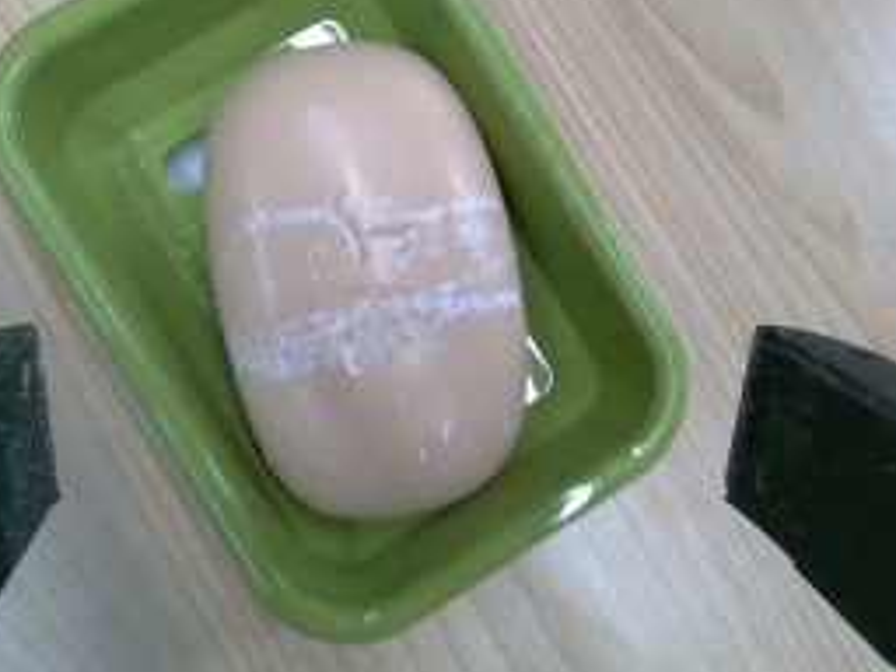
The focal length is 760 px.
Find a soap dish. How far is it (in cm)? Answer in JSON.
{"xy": [43, 110], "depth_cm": 14.1}
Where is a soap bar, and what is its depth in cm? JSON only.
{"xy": [369, 278], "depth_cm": 13.2}
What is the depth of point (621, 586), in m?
0.176
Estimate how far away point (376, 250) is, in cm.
13.2
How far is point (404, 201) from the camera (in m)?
0.133
